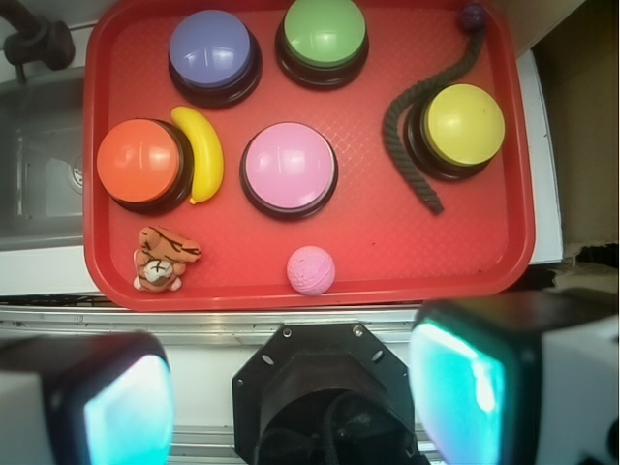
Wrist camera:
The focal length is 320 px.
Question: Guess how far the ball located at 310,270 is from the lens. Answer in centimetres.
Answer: 25.8

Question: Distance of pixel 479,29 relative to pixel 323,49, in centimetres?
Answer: 16.3

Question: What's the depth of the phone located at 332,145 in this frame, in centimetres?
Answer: Not in frame

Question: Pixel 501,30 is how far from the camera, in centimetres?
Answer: 28.2

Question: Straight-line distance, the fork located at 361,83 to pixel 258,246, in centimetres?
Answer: Not visible

